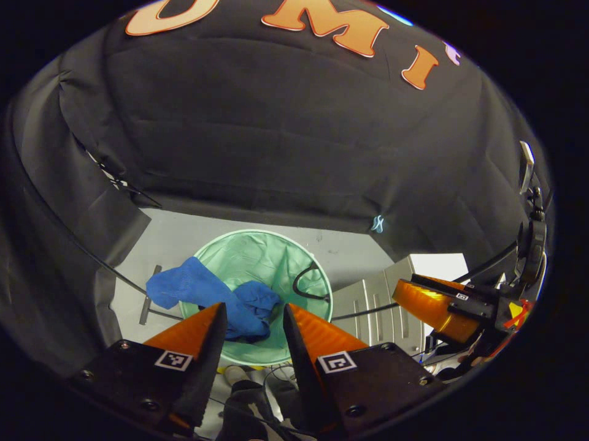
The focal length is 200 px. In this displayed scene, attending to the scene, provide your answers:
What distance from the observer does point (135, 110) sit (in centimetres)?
35.2

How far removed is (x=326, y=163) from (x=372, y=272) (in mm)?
812

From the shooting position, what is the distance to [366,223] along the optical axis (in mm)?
1176

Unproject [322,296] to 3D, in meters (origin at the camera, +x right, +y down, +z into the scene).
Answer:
(0.083, 0.235, 0.497)

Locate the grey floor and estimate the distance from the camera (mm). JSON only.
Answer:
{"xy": [174, 235], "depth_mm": 762}

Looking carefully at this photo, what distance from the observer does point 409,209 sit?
94.6 cm

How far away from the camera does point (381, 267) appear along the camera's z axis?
1176 mm

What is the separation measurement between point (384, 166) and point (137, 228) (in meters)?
1.16

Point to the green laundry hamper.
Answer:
[261,258]

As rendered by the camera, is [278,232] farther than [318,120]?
Yes

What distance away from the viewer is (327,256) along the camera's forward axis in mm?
1079

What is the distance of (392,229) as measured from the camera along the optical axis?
1145 mm

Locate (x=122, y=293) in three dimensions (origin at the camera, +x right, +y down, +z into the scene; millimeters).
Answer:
(-670, 341, 502)

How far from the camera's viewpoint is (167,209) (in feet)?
2.56

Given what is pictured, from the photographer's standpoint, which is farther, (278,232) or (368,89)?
(278,232)

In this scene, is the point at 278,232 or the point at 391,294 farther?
the point at 278,232

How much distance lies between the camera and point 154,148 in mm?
510

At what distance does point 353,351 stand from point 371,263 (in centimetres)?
121.0

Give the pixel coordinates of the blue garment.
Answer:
(212,296)

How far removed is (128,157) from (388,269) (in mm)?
1026
